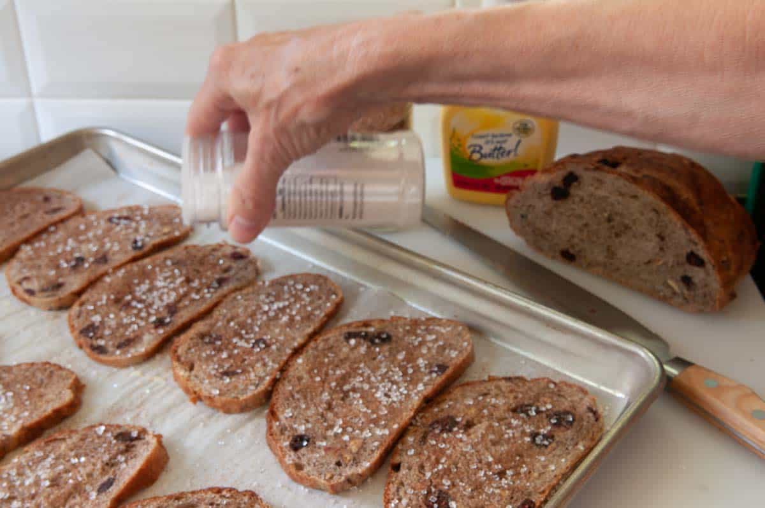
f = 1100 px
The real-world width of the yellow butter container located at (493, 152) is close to 8 cm.
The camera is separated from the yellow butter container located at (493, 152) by 72 cm.
